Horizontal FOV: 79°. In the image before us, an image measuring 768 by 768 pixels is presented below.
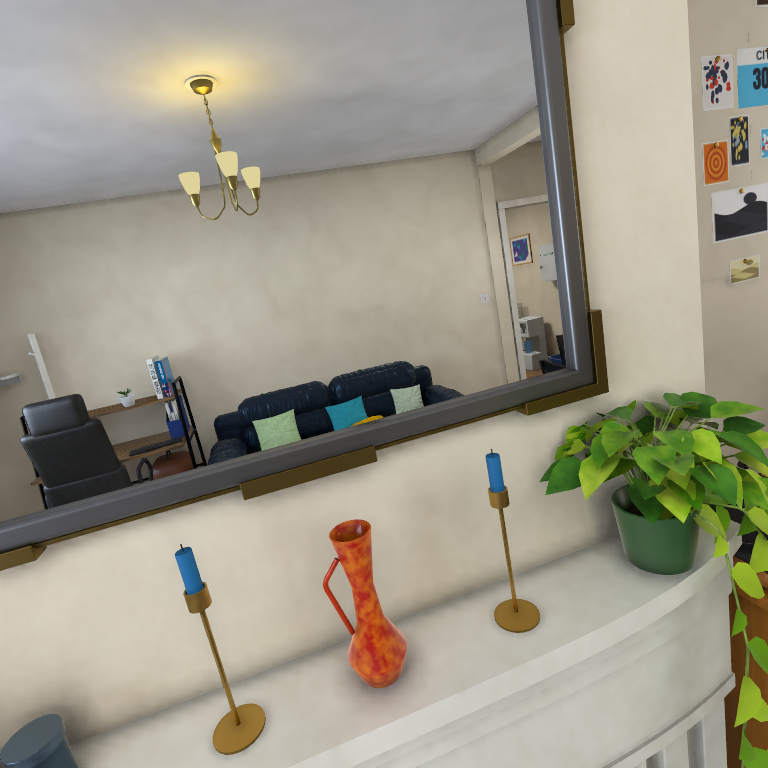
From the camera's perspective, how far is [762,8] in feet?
4.051

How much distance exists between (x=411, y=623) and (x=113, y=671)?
451 millimetres

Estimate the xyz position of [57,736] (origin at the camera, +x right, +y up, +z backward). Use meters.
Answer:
(-0.421, -0.454, -0.599)

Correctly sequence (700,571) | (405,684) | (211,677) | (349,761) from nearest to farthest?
(349,761) → (405,684) → (211,677) → (700,571)

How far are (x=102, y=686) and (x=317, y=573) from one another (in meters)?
0.338

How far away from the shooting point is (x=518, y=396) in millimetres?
755

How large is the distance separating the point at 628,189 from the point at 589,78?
18.5 cm

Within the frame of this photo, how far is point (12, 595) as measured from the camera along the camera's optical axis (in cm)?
62.2

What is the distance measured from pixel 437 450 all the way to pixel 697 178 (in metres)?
1.131

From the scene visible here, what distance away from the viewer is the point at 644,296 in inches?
32.66

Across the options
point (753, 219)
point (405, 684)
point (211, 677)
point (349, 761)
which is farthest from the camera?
point (753, 219)

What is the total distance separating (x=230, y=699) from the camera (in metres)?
0.631

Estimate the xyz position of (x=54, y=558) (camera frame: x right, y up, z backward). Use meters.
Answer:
(-0.446, -0.236, -0.629)

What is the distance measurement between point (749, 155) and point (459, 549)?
1.374 meters

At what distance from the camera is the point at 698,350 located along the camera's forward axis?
2.898 ft

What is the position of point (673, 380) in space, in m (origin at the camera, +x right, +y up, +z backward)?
(0.547, 0.007, -0.878)

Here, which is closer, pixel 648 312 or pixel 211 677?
pixel 211 677

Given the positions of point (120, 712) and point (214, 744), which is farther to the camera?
point (120, 712)

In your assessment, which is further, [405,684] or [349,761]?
[405,684]

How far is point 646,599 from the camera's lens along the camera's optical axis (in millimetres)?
730

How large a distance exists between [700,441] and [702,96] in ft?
3.521

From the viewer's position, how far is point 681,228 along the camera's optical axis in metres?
0.829

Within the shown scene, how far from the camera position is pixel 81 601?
2.123ft
